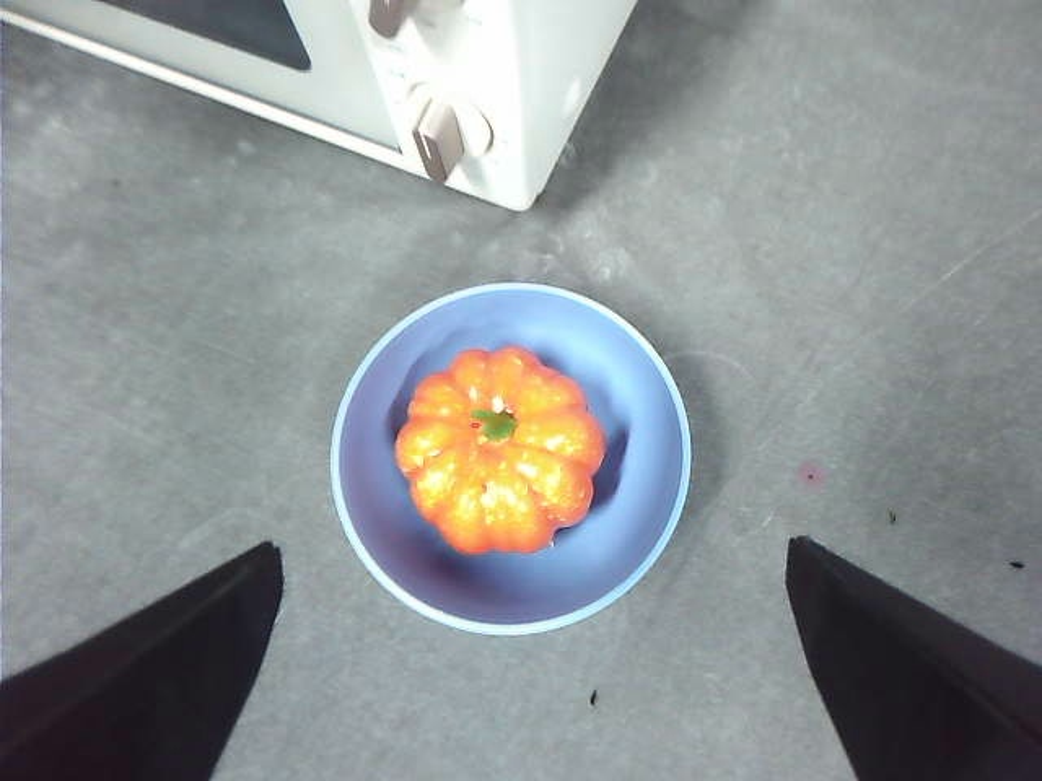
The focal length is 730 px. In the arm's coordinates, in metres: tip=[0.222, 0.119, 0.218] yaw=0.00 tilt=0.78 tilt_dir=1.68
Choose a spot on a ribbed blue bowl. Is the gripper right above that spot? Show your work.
Ribbed blue bowl: at (647, 490)
Going straight down, the gripper lands at: (579, 644)
Gap right in the image ~ 0.029 m
Gap up in the image ~ 0.058 m
Image right, in the arm's axes = (cos(yaw), sin(yaw)) = (cos(0.00), sin(0.00)) = (1.000, 0.000)
Image up, in the arm's axes = (-sin(yaw), cos(yaw)) = (0.000, 1.000)
Move = gap right * image right + gap up * image up = 0.029 * (1.000, 0.000) + 0.058 * (0.000, 1.000) = (0.029, 0.058) m
Goal = tip + move = (0.222, 0.119) + (0.029, 0.058) = (0.251, 0.177) m
Length of the move = sqrt(0.029**2 + 0.058**2) = 0.065 m
Lined up (within 0.02 m)? 0.065 >= 0.02, so no
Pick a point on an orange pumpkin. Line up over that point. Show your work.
Orange pumpkin: at (497, 446)
Going straight down, the gripper lands at: (579, 644)
Gap right in the image ~ -0.027 m
Gap up in the image ~ 0.066 m
Image right, in the arm's axes = (cos(yaw), sin(yaw)) = (cos(0.00), sin(0.00)) = (1.000, 0.000)
Image up, in the arm's axes = (-sin(yaw), cos(yaw)) = (0.000, 1.000)
Move = gap right * image right + gap up * image up = -0.027 * (1.000, 0.000) + 0.066 * (0.000, 1.000) = (-0.027, 0.066) m
Goal = tip + move = (0.222, 0.119) + (-0.027, 0.066) = (0.195, 0.185) m
Length of the move = sqrt((-0.027)**2 + 0.066**2) = 0.071 m
Lined up before moving (within 0.02 m)? 0.071 >= 0.02, so no
